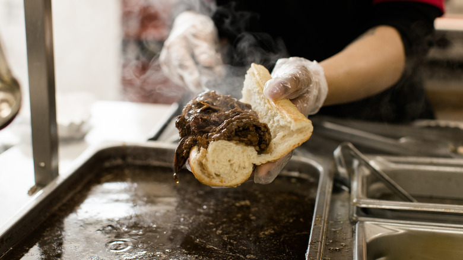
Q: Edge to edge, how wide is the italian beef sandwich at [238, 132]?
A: The true width of the italian beef sandwich at [238, 132] is 0.109 meters.
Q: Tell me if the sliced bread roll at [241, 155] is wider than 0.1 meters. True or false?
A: False.
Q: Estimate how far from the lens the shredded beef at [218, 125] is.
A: The camera sees the shredded beef at [218, 125] at a depth of 0.749 meters.
